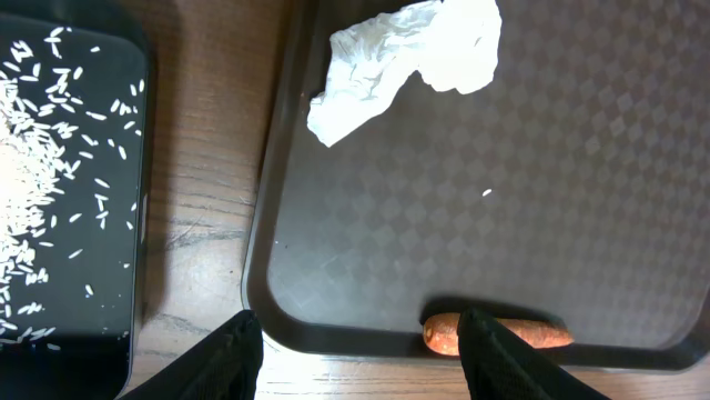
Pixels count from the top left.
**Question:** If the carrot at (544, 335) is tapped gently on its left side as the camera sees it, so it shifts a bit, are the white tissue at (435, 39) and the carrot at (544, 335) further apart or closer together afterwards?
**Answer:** Further apart

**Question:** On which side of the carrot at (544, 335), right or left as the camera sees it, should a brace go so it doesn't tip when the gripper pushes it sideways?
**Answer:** Right

